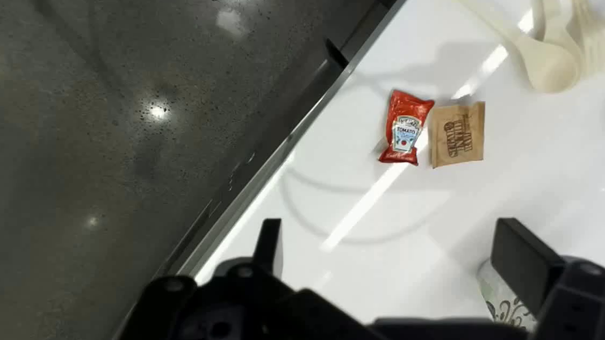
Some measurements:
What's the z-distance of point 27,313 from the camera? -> The camera is 5.3 ft from point 27,313.
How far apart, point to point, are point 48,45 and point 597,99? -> ~4.5 ft
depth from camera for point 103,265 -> Looks like 5.0 ft.
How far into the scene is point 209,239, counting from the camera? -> I'd estimate 1.5 ft.
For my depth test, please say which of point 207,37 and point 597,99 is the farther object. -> Farther: point 207,37
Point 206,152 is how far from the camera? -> Roughly 4.4 ft from the viewpoint.
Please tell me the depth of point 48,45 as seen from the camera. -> 4.0 ft.
